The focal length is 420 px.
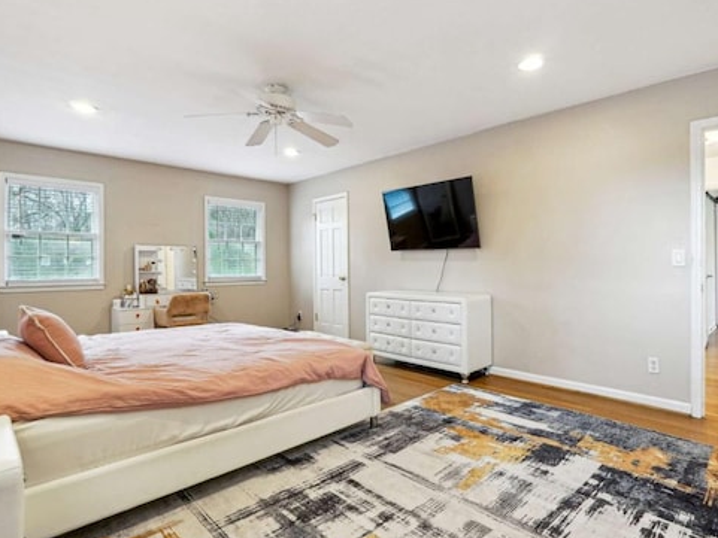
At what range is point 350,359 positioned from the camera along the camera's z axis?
8.82 ft

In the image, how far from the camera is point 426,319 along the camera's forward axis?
13.8ft

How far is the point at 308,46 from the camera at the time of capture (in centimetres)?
264

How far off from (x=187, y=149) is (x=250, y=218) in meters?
1.79

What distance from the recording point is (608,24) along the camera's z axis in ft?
7.41

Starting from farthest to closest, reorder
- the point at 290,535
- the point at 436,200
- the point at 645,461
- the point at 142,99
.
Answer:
1. the point at 436,200
2. the point at 142,99
3. the point at 645,461
4. the point at 290,535

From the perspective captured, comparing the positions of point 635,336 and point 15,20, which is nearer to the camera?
point 15,20

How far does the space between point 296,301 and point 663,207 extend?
5259 mm

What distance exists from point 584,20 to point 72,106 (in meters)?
3.91

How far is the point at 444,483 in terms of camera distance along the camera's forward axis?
2096 mm

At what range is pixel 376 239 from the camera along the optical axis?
542 centimetres

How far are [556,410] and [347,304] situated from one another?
3359 mm

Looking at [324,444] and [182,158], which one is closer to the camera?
[324,444]

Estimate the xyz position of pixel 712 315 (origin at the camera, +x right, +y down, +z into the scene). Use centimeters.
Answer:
(550, 72, 593)

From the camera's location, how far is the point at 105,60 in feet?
9.48

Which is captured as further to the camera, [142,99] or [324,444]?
[142,99]

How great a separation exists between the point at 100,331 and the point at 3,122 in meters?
2.40

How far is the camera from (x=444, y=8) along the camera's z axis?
7.20 ft

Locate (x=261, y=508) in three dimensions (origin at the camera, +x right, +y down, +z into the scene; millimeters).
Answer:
(-444, 1126, 1984)

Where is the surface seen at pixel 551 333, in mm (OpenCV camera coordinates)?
(1784, 594, 3665)

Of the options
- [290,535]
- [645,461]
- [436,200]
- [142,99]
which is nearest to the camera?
[290,535]

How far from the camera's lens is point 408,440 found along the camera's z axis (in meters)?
2.64

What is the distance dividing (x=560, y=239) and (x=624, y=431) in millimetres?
1687
